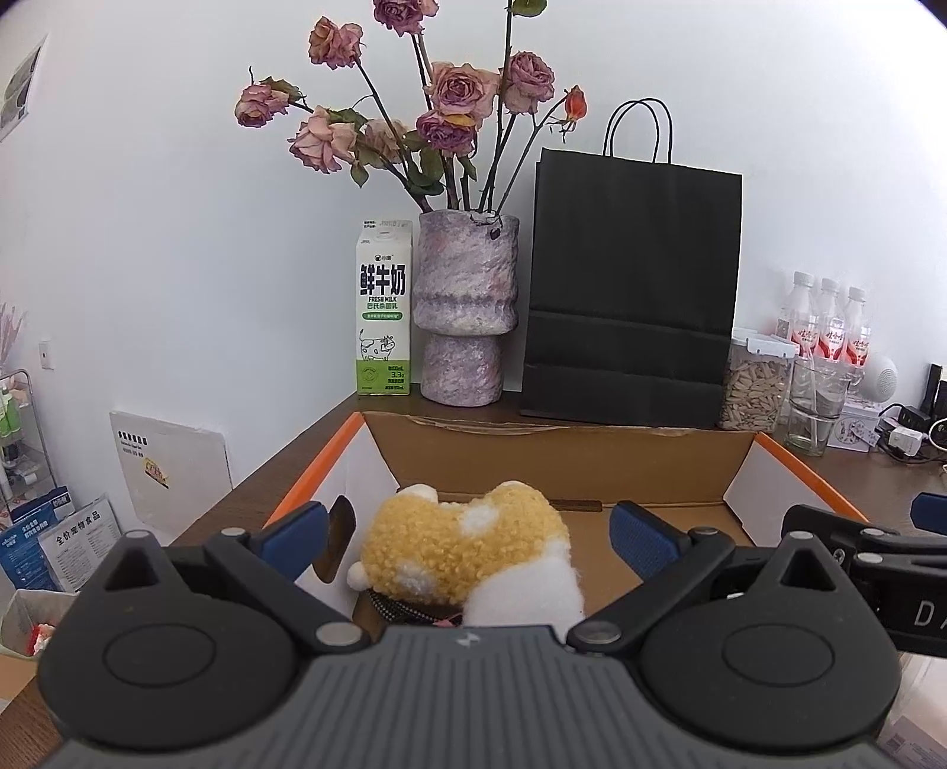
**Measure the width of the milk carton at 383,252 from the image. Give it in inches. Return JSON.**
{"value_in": 2.7}

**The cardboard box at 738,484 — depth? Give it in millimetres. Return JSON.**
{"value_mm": 322}

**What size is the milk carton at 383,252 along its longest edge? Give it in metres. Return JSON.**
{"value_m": 0.233}

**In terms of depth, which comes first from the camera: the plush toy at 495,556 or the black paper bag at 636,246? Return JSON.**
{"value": "plush toy"}

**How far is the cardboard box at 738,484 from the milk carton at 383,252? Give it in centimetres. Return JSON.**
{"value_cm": 47.6}

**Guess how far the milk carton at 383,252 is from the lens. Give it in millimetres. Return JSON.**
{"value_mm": 535}

